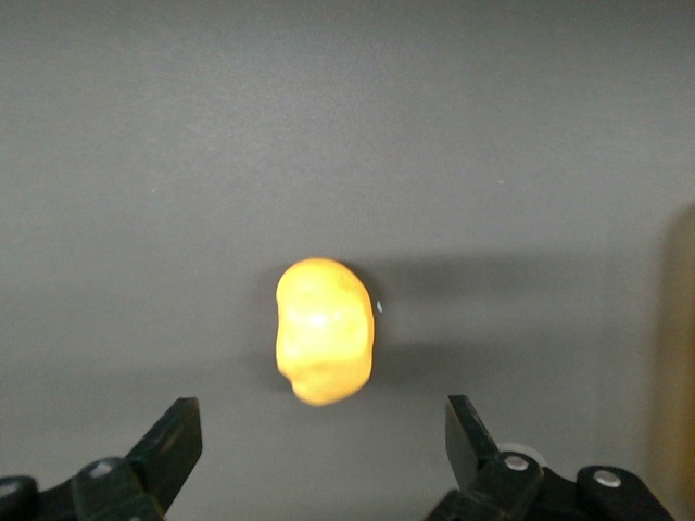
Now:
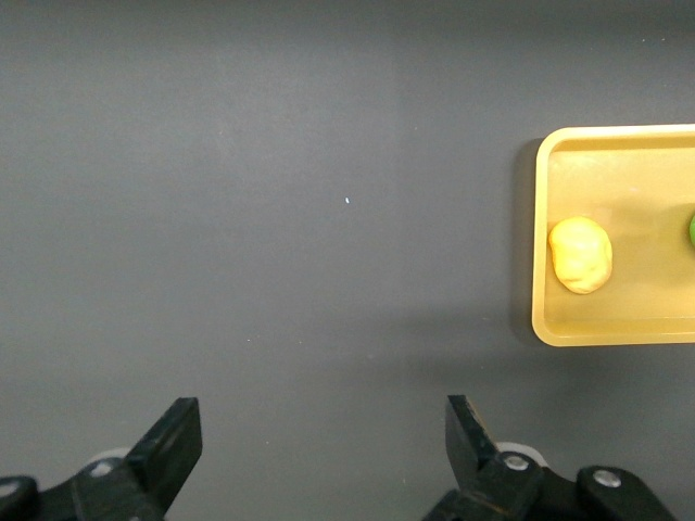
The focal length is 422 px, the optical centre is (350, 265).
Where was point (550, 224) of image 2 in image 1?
out of view
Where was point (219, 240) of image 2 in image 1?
[155, 374]
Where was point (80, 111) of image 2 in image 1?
out of view
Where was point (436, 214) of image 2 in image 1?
[530, 328]
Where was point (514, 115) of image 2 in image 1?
[675, 157]
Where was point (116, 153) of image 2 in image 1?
out of view
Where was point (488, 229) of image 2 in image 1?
[618, 352]
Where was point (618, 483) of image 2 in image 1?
on the gripper
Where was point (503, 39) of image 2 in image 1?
[666, 17]
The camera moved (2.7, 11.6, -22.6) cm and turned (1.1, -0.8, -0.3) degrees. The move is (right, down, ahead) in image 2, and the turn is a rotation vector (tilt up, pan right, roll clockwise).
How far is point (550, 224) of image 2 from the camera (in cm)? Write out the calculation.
Match in image 1: out of view, so can't triangulate
Estimated depth ≈ 52.2 cm
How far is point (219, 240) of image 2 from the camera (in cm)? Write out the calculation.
Match in image 1: (155, 374)
Lens distortion: small
With the camera's turn undone = (155, 374) rotated by (-1.1, 0.8, 0.3) degrees = (161, 381)
Parallax in y = 381 - 240 = 141 px
Pixels from centre = 381 - 265 = 116 px
Depth = (focal length × move down - pixels from centre × move ahead) / parallax = (422 × 11.6 - 116 × (-22.6)) / 141 = (4895.2 - (-2621.6)) / 141 = 7516.8 / 141 = 53.3 cm
